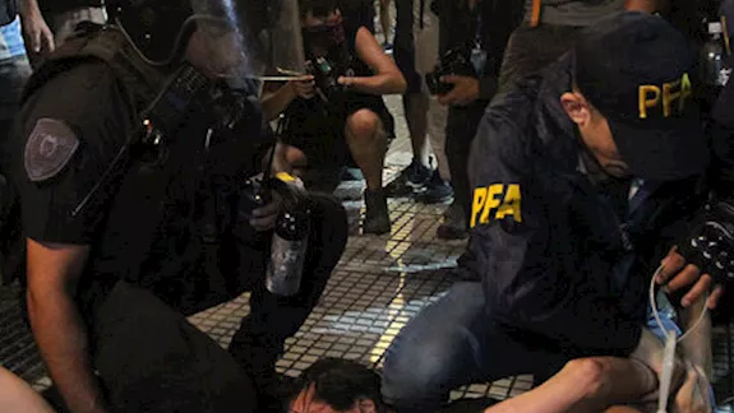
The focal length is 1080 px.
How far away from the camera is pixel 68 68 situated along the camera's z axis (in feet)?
8.57

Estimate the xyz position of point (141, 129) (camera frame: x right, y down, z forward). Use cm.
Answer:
(-53, -18, 250)

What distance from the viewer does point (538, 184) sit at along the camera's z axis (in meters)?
2.52

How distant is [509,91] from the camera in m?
2.74

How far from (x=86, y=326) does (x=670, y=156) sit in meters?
1.43

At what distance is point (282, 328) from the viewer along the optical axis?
307cm

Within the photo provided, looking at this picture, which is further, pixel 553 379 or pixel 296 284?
pixel 296 284

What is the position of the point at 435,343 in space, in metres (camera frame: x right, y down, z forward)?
(0.17, 0.34, 2.69)

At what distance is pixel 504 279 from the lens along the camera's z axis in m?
2.52

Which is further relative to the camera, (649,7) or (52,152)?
(649,7)

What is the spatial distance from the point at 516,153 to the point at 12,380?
4.12 feet

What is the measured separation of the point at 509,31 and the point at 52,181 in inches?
96.8

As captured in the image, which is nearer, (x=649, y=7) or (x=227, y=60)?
(x=227, y=60)

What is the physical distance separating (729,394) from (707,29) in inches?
41.8

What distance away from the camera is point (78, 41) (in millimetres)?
2722

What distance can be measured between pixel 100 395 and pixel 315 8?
97.8 inches

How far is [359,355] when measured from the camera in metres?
3.46

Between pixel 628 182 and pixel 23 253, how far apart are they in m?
1.48

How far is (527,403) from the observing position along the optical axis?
226 centimetres

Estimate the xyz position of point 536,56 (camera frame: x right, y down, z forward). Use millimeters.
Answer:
(565, -499, 3587)

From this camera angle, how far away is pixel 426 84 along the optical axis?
190 inches
